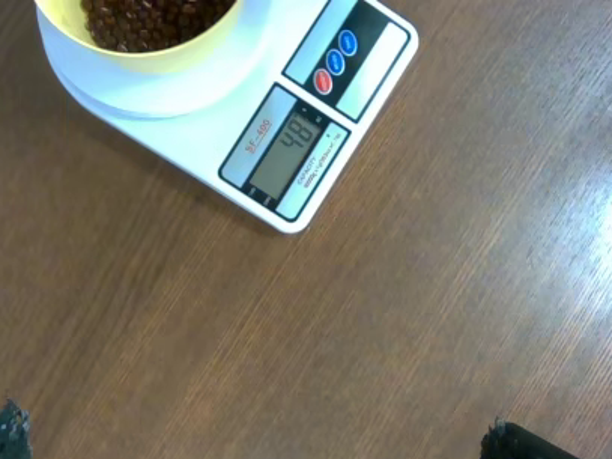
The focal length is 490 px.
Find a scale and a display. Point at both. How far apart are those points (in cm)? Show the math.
Scale: at (256, 119), depth ≈ 29.3 cm
Display: at (299, 133), depth ≈ 29.5 cm
Difference in the image plane ≈ 2.7 cm
Depth difference = 29.5 - 29.3 = 0.2 cm
Distance = sqrt(difference in the image plane^2 + depth difference^2) = sqrt(2.7^2 + 0.2^2) = 2.7 cm
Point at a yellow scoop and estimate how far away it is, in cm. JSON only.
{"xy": [176, 59], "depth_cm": 25.0}
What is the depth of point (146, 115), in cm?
28.6
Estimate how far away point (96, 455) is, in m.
0.302
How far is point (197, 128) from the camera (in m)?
0.292
